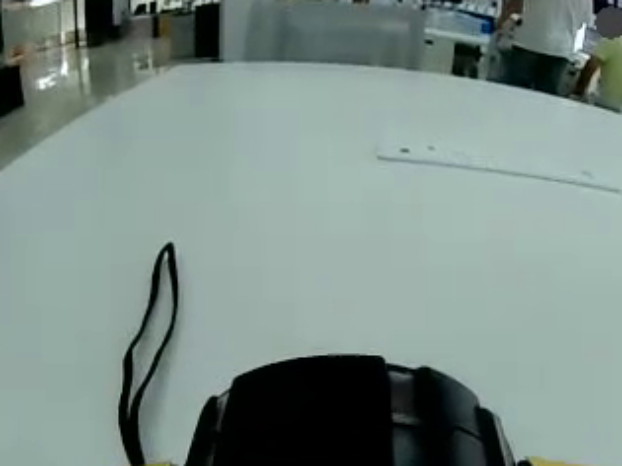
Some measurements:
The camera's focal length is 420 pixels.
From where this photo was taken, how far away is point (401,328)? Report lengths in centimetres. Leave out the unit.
21.0
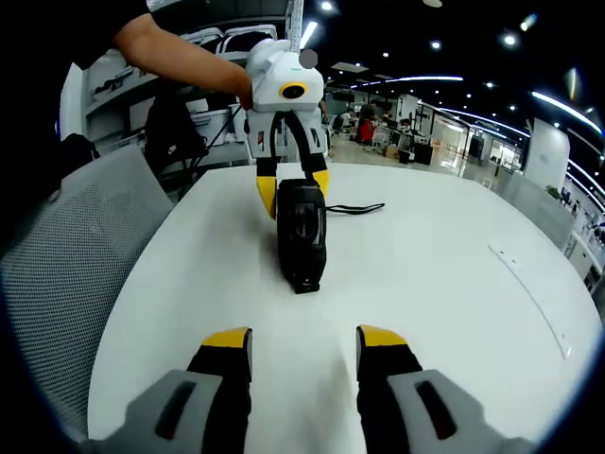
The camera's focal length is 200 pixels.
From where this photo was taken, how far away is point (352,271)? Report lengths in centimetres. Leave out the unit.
21.6
